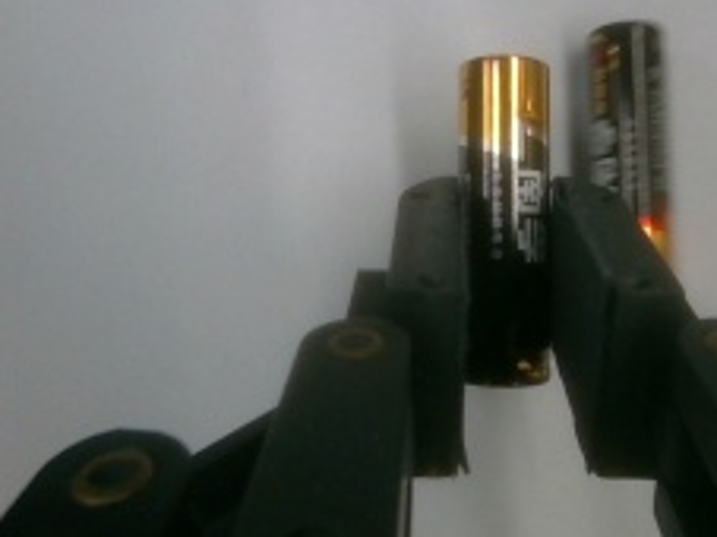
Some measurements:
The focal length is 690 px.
Measure the width of the small battery located at column 503, row 80 from the image.

approx. 1.1cm

distance camera the small battery located at column 503, row 80

approx. 9.2cm

